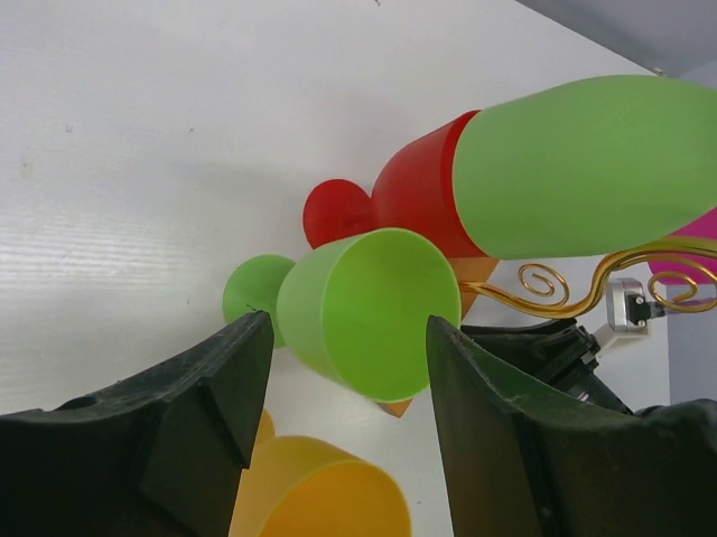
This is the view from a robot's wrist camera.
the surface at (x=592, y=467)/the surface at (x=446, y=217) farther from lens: surface at (x=446, y=217)
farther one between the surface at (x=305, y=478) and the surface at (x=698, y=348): surface at (x=698, y=348)
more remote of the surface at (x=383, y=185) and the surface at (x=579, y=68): surface at (x=579, y=68)
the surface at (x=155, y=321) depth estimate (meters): 0.305
